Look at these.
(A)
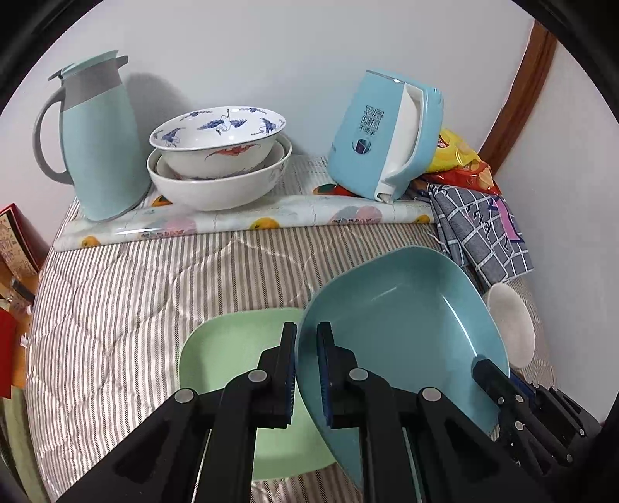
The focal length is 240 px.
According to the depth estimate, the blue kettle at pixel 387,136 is 27.4 centimetres from the camera.
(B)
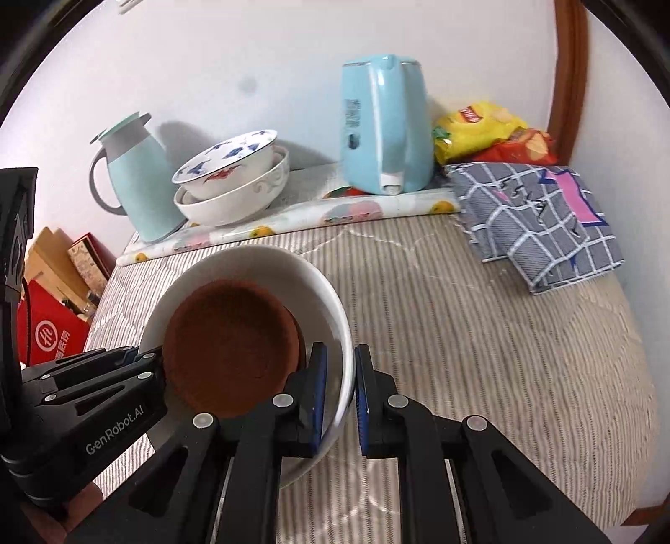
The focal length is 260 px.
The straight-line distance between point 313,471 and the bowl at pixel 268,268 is 17.2 centimetres.
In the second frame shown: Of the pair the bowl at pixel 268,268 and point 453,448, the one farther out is the bowl at pixel 268,268.
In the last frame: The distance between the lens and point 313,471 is 17.6 centimetres.
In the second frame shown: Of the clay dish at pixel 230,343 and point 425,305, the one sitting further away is point 425,305.
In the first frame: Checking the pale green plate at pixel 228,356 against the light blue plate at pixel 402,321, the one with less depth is the light blue plate.
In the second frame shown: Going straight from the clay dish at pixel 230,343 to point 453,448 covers 11.7 centimetres.
